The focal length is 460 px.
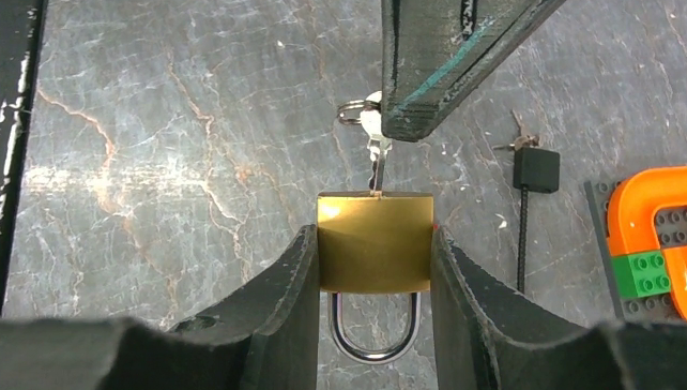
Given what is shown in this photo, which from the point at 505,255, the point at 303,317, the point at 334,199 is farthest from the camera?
the point at 505,255

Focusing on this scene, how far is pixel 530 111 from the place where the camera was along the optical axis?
379 millimetres

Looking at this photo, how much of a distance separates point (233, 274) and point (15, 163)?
155 mm

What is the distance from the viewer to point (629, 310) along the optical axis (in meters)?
0.340

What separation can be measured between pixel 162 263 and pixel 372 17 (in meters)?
0.245

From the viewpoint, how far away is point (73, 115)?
323mm

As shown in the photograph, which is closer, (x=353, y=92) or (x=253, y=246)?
(x=253, y=246)

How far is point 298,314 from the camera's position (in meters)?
0.091

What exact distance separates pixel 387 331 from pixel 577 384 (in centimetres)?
28.9

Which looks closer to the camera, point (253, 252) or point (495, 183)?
point (253, 252)

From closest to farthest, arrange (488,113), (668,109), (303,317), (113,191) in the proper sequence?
(303,317) → (113,191) → (488,113) → (668,109)

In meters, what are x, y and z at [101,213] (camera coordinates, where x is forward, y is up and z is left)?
(0.312, -0.012, 0.155)

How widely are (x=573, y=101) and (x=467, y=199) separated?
0.465 ft

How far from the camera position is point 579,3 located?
41.5 cm

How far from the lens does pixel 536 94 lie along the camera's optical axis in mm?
384

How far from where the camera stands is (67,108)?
12.75 inches

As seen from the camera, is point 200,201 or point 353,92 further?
point 353,92

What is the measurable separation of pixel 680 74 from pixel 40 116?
1.766ft

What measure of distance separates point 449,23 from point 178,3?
293 mm

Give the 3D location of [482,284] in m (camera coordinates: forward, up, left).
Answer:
(0.093, -0.018, -0.029)

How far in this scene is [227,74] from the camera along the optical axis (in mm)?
347

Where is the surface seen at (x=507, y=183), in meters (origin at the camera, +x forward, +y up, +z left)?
(0.361, 0.009, -0.132)

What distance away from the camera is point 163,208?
0.318 m
